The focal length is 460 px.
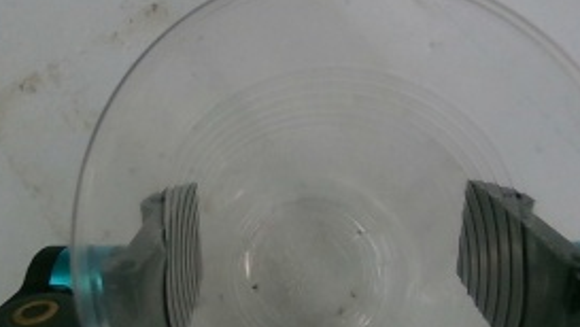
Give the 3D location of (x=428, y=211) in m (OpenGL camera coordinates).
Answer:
(0.044, -0.015, -0.147)

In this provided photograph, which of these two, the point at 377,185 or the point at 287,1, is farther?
the point at 287,1

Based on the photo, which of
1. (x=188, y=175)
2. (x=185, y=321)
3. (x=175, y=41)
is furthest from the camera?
(x=175, y=41)

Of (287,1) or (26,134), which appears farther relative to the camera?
(287,1)

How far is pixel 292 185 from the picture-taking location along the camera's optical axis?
0.149 meters

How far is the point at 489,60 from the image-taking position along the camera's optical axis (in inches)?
6.77

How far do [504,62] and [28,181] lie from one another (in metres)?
0.172

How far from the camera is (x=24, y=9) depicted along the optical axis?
17.3 cm

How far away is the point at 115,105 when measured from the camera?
0.530 feet

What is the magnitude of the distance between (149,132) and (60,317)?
0.331 feet

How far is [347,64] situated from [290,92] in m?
0.024

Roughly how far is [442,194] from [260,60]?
0.257 feet

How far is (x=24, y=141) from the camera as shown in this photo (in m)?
0.156

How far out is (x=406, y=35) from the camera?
0.174 m

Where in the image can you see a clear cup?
[364, 228]

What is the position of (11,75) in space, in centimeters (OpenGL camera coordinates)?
(-9.9, 3.1, -16.4)

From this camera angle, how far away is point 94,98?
6.38 inches

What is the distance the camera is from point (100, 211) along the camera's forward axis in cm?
14.3
